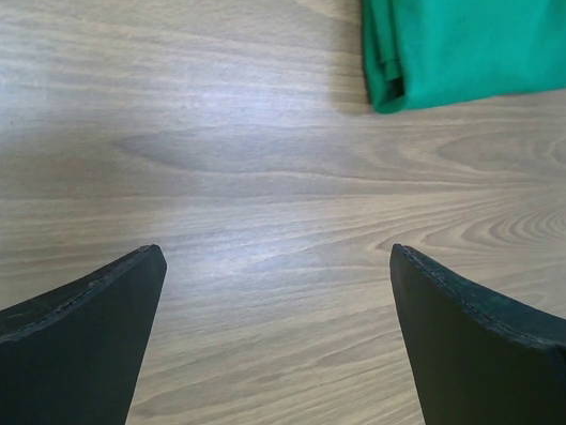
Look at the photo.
Which one is more in the foreground, pixel x=429, y=261 or pixel x=314, y=351?
Pixel x=429, y=261
Which one is more distant from the lens: pixel x=153, y=247 or pixel x=352, y=323?
Pixel x=352, y=323
Tell me the distance from the viewpoint to the green t-shirt near x=478, y=20.
26.3 centimetres
Less than 13 centimetres from the camera: is that where pixel x=316, y=156 is?
No
From where this photo was taken, how far away is pixel x=210, y=327?
23.1 centimetres
Depth to pixel x=472, y=251, please.
33.9 centimetres
